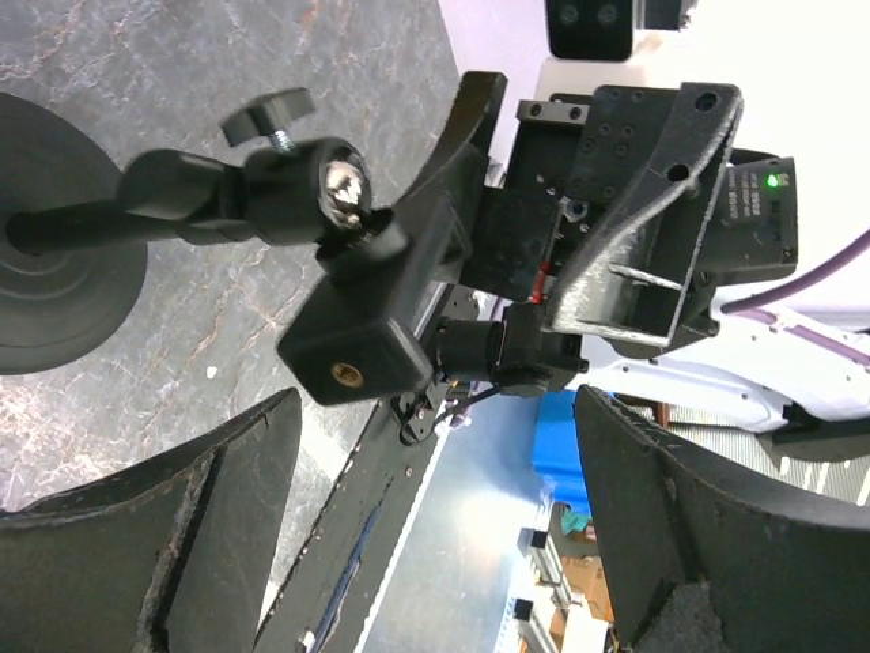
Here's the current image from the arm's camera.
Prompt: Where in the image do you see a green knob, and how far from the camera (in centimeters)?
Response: I don't see the green knob anywhere in the frame.

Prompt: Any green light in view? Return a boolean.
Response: True

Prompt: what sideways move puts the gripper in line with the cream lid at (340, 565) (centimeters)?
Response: I can't tell, because I don't see any cream lid.

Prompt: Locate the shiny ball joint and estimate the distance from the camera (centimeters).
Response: (341, 184), 13.5 cm

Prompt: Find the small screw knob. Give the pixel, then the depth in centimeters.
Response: (268, 114), 12.4 cm

